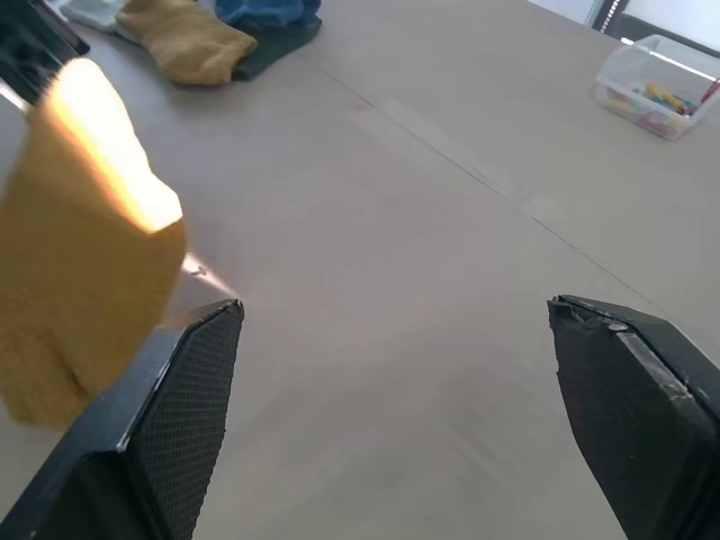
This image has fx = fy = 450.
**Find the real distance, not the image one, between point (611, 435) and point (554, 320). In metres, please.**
0.030 m

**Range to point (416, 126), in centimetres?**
37.6 cm

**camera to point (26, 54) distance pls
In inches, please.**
7.7 in

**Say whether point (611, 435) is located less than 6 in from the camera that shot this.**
yes

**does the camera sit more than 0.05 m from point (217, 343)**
yes

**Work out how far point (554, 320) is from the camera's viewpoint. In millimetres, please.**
98 mm

